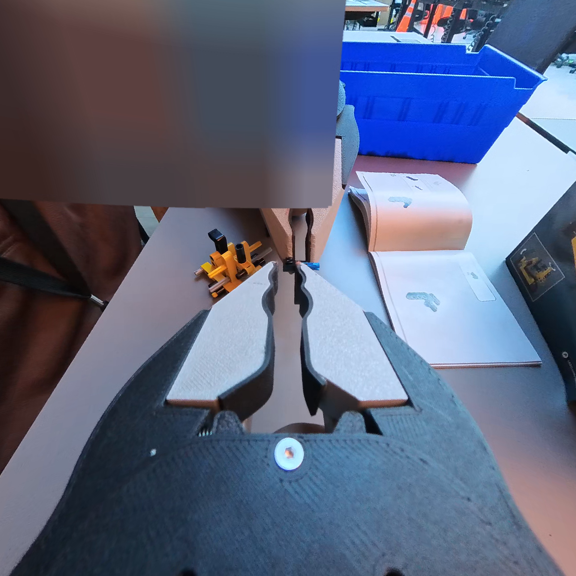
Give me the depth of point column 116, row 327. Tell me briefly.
19.7 centimeters.

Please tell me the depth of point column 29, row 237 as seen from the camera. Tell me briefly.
About 19.8 centimeters.

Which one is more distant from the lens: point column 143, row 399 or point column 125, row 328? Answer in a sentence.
That's point column 125, row 328.

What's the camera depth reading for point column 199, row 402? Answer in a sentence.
Point column 199, row 402 sits about 6.4 centimeters away.

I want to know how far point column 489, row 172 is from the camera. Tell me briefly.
About 35.3 centimeters from the camera.

